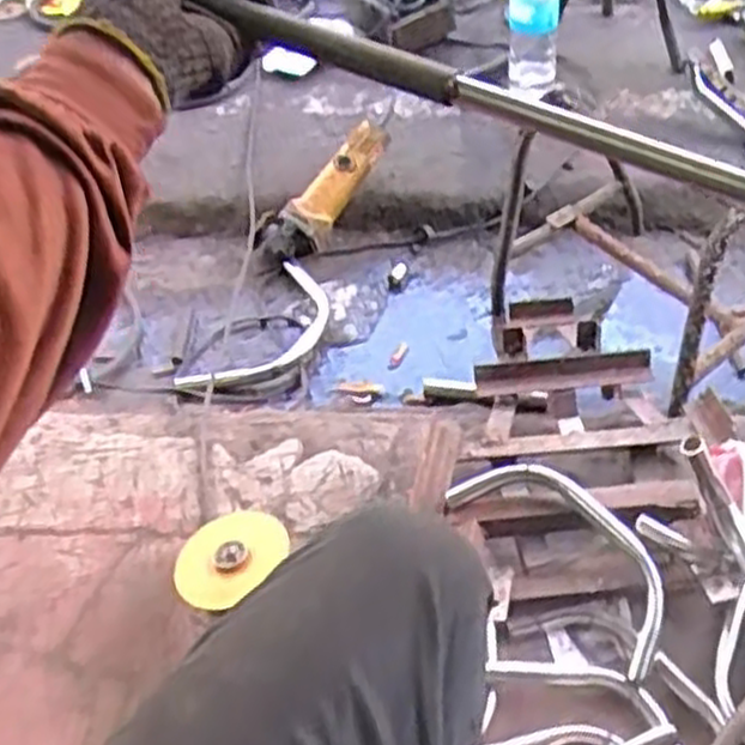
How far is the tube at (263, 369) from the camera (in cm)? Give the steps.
Opposite edges: (303, 268), (187, 393)
Actual size ≈ 23.4 cm
Size in the image = √((303 - 187)² + (393 - 268)²) = 171 px
Focal length ≈ 920 px
Distance from the camera = focal length × actual size / size in the image = 920 × 23.4 / 171 = 125.9 cm
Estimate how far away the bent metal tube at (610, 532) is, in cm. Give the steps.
Opposite edges: (455, 485), (648, 671)
Actual size ≈ 23.6 cm
Size in the image = √((648 - 455)² + (671 - 485)²) = 268 px
Distance from the camera = focal length × actual size / size in the image = 920 × 23.6 / 268 = 81.0 cm
